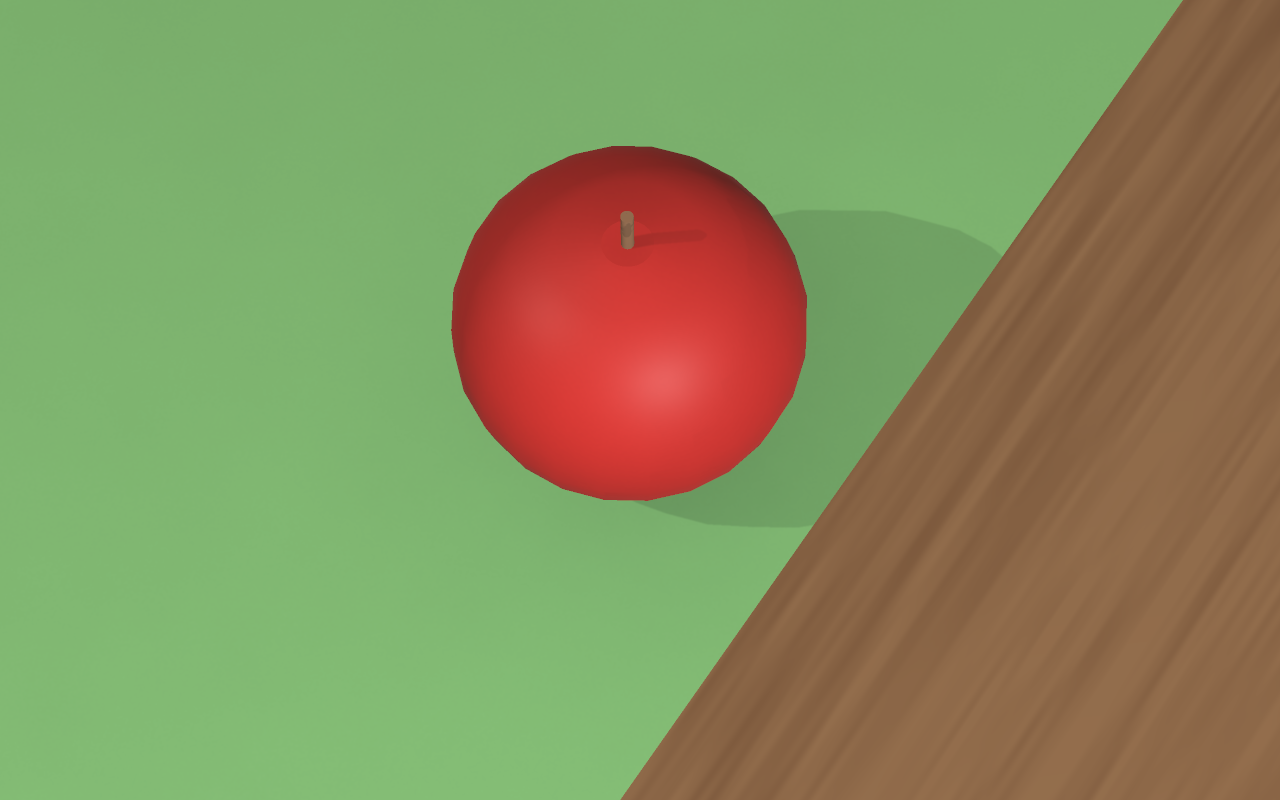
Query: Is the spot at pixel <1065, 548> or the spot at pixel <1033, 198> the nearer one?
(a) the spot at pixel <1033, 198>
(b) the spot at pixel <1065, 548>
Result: (b) the spot at pixel <1065, 548>
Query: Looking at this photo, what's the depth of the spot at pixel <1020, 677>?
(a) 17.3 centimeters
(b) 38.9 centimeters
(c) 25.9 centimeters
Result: (b) 38.9 centimeters
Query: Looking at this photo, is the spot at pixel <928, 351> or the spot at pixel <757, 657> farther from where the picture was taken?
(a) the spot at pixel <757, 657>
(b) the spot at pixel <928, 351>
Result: (b) the spot at pixel <928, 351>
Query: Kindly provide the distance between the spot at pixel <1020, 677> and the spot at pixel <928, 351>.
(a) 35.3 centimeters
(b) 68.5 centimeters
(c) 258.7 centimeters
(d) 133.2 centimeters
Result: (a) 35.3 centimeters
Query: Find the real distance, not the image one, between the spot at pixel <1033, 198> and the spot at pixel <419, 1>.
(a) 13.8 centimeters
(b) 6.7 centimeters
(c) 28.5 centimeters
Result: (a) 13.8 centimeters
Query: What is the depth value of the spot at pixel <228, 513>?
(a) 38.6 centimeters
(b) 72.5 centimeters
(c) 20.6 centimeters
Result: (b) 72.5 centimeters
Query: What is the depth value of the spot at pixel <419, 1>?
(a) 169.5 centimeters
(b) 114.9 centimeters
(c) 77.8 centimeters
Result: (c) 77.8 centimeters
